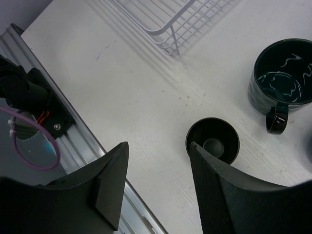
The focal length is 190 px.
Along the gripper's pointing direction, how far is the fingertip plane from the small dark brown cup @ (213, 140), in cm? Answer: 9.4 cm
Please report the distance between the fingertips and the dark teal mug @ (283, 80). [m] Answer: 0.264 m
